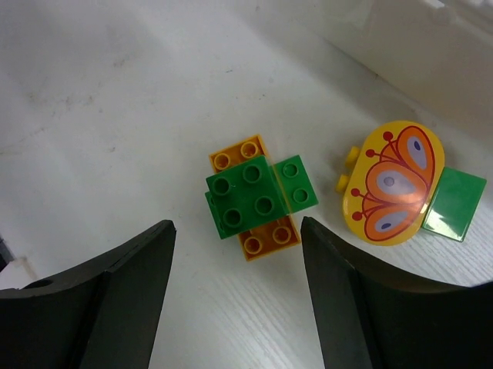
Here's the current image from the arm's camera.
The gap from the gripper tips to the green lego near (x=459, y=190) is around 4.1 in.
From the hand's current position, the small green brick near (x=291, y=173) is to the right.
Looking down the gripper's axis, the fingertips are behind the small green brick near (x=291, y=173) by 1.5 in.
